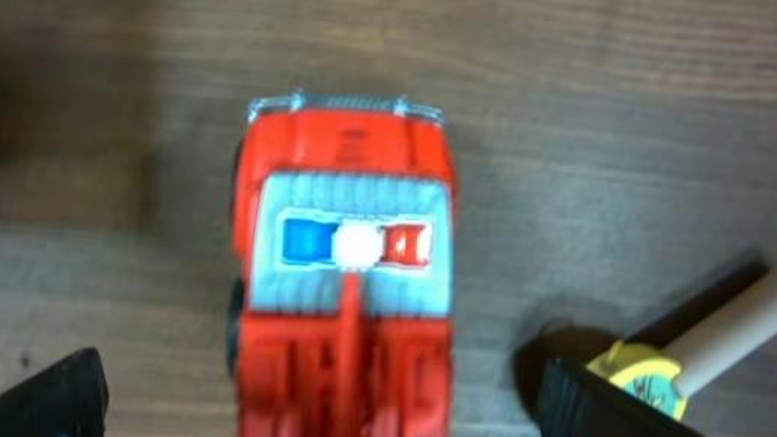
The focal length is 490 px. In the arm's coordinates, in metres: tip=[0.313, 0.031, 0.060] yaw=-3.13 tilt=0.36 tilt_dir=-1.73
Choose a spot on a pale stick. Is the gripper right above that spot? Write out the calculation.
Pale stick: pixel (705, 347)
Spot straight below the gripper: (330, 373)
Gap right in the image ≈ 0.128 m
Gap up in the image ≈ -0.019 m (as if seen from straight overhead; perspective puts the point's pixel above the landing spot)
Image right, in the arm's axes = (cos(yaw), sin(yaw)) = (cos(-3.13), sin(-3.13)) = (-1.000, -0.012)
Image up, in the arm's axes = (-sin(yaw), cos(yaw)) = (0.012, -1.000)
Move = gap right × image right + gap up × image up = 0.128 × (-1.000, -0.012) + (-0.019) × (0.012, -1.000) = (-0.128, 0.017) m
Target = tip + move = (0.313, 0.031) + (-0.128, 0.017) = (0.185, 0.048) m
Length of the move = √((-0.128)² + 0.017²) = 0.129 m
Lined up (within 0.02 m)? 0.129 ≥ 0.02, so no
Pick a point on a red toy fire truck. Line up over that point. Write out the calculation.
Red toy fire truck: pixel (344, 303)
Spot straight below the gripper: (330, 373)
Gap right in the image ≈ 0.003 m
Gap up in the image ≈ 0.014 m
Image right, in the arm's axes = (cos(yaw), sin(yaw)) = (cos(-3.13), sin(-3.13)) = (-1.000, -0.012)
Image up, in the arm's axes = (-sin(yaw), cos(yaw)) = (0.012, -1.000)
Move = gap right × image right + gap up × image up = 0.003 × (-1.000, -0.012) + 0.014 × (0.012, -1.000) = (-0.003, -0.014) m
Target = tip + move = (0.313, 0.031) + (-0.003, -0.014) = (0.310, 0.017) m
Length of the move = √((-0.003)² + (-0.014)²) = 0.014 m
Already lined up (within 0.02 m)? 0.014 < 0.02, so yes
